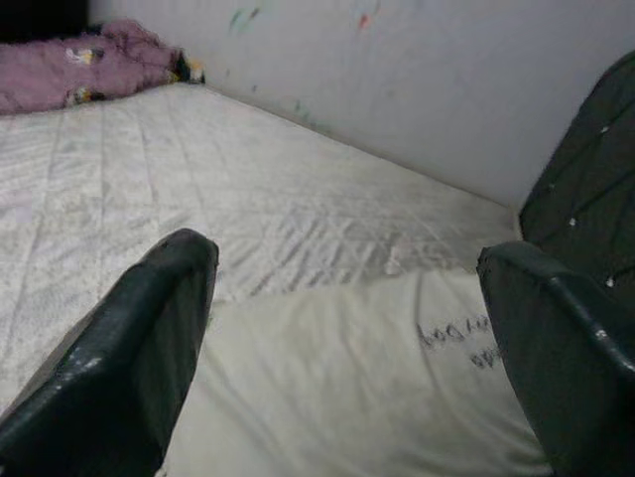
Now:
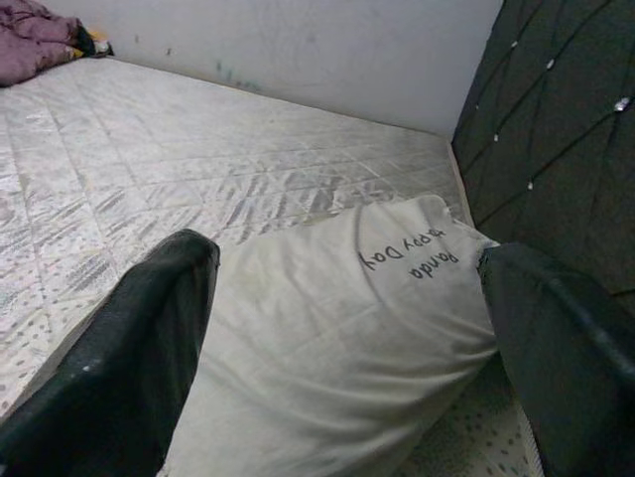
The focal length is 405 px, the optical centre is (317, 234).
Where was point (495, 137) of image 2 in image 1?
[572, 221]
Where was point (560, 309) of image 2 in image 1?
on the gripper
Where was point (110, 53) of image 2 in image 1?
[202, 81]
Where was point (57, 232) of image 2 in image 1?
[124, 242]
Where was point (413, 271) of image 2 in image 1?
[473, 358]
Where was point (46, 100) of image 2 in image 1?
[139, 117]
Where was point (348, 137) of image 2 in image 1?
[413, 194]
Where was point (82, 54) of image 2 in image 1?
[178, 79]
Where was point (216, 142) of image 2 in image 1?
[284, 179]
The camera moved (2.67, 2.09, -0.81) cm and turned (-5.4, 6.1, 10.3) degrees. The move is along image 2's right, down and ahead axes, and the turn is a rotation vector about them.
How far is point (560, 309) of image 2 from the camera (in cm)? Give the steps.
In image 1: it moves with the camera, so can't triangulate
Depth by eye ≈ 7.0 cm
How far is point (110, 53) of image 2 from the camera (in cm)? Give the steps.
In image 1: (202, 81)
Lens distortion: small
With the camera's turn undone = (202, 81) rotated by (5.4, -6.1, -10.3) degrees = (116, 58)
Shift in x = 116 - 110 = 6 px, too small to triangulate
Depth by eye ≈ 144.9 cm
